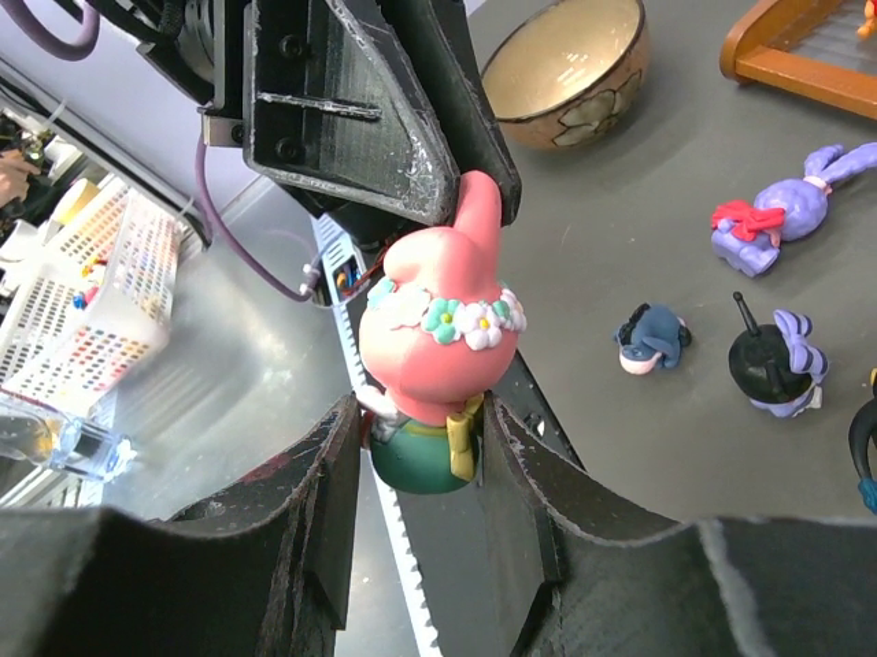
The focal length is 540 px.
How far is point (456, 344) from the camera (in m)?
0.12
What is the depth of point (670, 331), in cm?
28.4
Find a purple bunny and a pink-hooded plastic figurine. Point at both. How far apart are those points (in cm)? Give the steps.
Purple bunny: at (789, 208), depth ≈ 27.0 cm
Pink-hooded plastic figurine: at (440, 327), depth ≈ 12.0 cm
Difference across the image ≈ 18.8 cm
Depth difference = 27.0 − 12.0 = 15.0 cm
Straight-line distance = √(difference across the image² + depth difference²) = √(18.8² + 15.0²) = 24.1 cm
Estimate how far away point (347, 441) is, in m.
0.11
